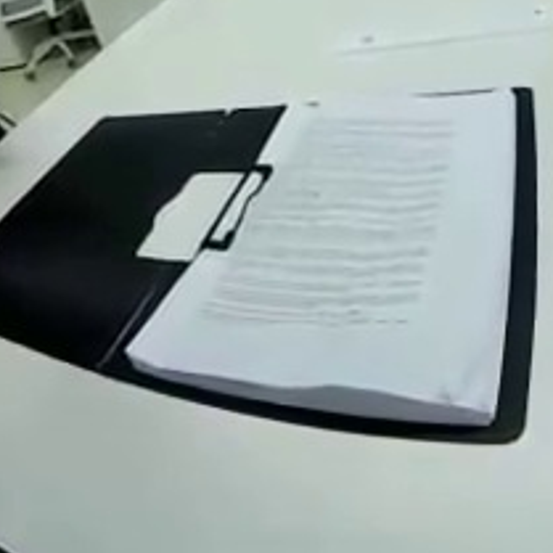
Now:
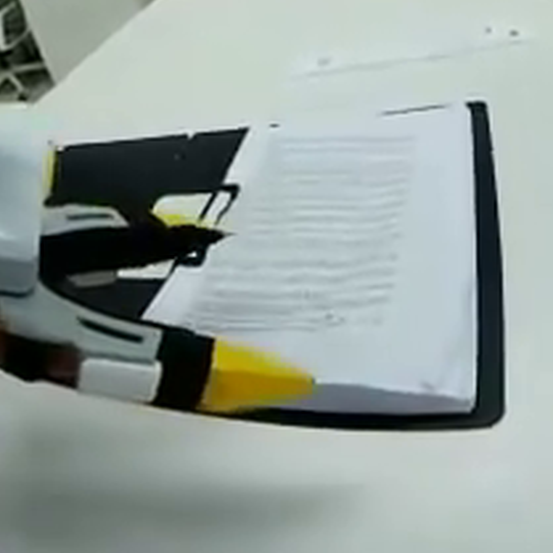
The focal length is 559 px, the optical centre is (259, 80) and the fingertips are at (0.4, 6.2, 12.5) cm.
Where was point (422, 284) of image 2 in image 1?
[452, 280]
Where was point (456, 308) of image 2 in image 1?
[485, 308]
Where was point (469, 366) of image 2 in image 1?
[492, 376]
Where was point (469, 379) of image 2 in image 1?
[491, 391]
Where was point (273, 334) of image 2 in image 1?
[295, 328]
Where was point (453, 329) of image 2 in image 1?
[480, 331]
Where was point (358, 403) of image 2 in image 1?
[375, 408]
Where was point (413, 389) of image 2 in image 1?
[432, 398]
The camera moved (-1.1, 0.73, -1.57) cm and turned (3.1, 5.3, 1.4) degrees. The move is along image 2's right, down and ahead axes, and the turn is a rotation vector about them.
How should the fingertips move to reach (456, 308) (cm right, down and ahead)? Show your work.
In image 1: (485, 308)
Lens distortion: too large to triangulate
Depth ≈ 28.3 cm
Right of the camera ≈ 11.1 cm
Down from the camera ≈ 12.8 cm
From the fingertips = (right, down, depth) − fingertips = (11.1, 12.8, 28.3) − (0.4, 6.2, 12.5) = (10.7, 6.6, 15.8) cm
Between the fingers? no
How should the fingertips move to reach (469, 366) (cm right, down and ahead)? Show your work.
In image 1: (492, 376)
Lens distortion: too large to triangulate
Depth ≈ 24.5 cm
Right of the camera ≈ 10.7 cm
Down from the camera ≈ 14.6 cm
From the fingertips = (right, down, depth) − fingertips = (10.7, 14.6, 24.5) − (0.4, 6.2, 12.5) = (10.3, 8.4, 12.0) cm
Between the fingers? no
